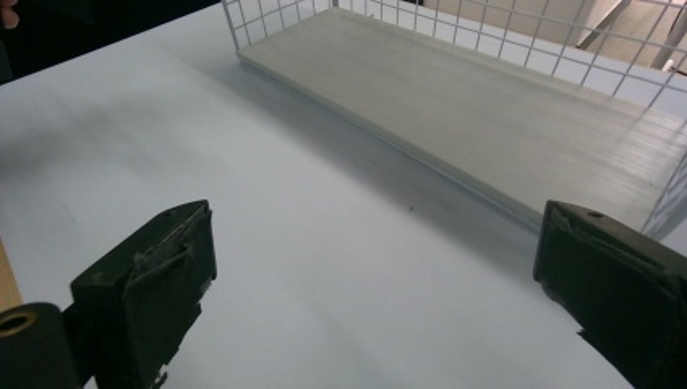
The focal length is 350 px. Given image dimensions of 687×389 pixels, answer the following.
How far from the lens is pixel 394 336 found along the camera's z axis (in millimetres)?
191

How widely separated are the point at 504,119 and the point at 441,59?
4.05 inches

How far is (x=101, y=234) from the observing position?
254mm

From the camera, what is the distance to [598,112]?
274mm

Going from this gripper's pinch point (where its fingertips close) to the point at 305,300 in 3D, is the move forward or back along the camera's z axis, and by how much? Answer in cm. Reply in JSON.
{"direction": "forward", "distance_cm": 9.6}

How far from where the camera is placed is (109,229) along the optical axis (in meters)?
0.26

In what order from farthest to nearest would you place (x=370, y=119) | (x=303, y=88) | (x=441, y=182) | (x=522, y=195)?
(x=303, y=88), (x=370, y=119), (x=441, y=182), (x=522, y=195)

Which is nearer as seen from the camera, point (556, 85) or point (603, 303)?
point (603, 303)

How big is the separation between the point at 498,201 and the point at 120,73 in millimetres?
425

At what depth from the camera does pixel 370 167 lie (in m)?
0.28

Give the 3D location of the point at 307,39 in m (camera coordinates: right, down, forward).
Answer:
(-0.040, -0.173, 0.394)

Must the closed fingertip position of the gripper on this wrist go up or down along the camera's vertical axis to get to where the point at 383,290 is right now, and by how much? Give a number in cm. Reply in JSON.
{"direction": "down", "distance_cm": 5.1}

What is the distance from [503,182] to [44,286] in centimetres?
31.0

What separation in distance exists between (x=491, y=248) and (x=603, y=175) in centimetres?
9.3

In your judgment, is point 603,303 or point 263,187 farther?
point 263,187

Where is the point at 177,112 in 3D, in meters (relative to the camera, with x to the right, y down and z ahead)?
(-0.163, -0.080, 0.346)

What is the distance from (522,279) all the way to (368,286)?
0.09 m

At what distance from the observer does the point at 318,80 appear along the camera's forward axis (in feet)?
1.10

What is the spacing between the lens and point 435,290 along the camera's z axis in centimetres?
20.6

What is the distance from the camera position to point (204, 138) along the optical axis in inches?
12.46

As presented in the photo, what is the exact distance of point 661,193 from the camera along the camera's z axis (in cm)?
21.9

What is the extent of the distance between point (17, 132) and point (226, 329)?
12.62 inches

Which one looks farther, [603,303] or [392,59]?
[392,59]

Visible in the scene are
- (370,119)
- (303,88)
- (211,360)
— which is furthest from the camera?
(303,88)

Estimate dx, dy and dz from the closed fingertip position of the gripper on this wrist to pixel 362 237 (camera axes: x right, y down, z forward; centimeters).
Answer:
(0.4, 2.2, 12.1)

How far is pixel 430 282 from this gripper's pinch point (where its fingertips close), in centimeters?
11.5

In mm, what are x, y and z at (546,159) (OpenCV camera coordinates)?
(143, -24, 246)
